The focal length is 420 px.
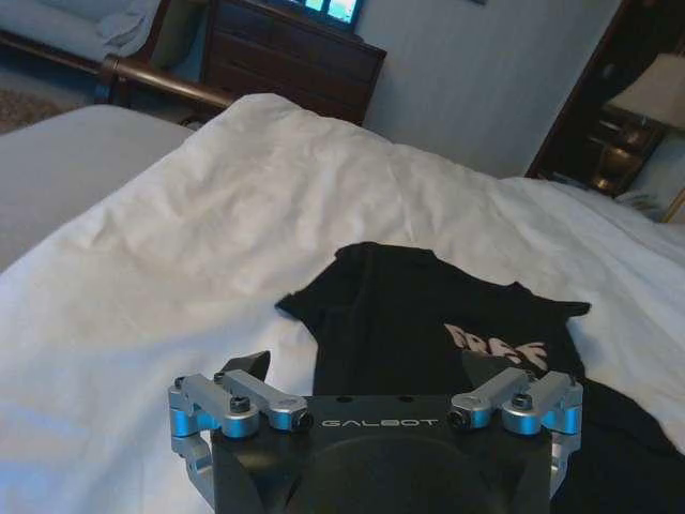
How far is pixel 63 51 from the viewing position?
8.224ft

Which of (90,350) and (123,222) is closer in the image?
(90,350)

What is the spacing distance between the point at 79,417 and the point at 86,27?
307.6 cm

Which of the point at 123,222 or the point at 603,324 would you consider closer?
the point at 123,222

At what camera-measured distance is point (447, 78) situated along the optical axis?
325.8 centimetres

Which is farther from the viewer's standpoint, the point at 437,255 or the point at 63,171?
the point at 63,171

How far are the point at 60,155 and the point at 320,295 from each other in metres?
0.854

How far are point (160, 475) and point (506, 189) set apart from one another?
1.443 m

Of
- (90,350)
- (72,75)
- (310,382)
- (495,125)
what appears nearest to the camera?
(90,350)

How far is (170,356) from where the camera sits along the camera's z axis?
367 millimetres

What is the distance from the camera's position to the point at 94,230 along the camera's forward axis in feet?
1.513

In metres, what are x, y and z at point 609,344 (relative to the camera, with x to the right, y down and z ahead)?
(0.445, 0.138, 0.702)

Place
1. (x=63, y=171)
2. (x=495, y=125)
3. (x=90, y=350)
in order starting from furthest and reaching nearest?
(x=495, y=125), (x=63, y=171), (x=90, y=350)

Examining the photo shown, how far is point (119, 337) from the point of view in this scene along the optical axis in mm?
354

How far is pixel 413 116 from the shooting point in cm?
338.6

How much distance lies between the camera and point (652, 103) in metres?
2.076

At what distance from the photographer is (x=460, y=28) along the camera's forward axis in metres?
3.090

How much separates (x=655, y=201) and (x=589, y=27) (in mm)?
1778

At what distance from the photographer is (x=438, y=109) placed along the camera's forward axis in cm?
336.6

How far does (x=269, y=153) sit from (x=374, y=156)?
34.4 cm

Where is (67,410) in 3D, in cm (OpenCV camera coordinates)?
(-19.2, 10.3, 29.0)

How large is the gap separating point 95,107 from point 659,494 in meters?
1.610

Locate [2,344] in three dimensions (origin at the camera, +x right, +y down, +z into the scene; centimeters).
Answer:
(-24.7, 5.9, 30.2)
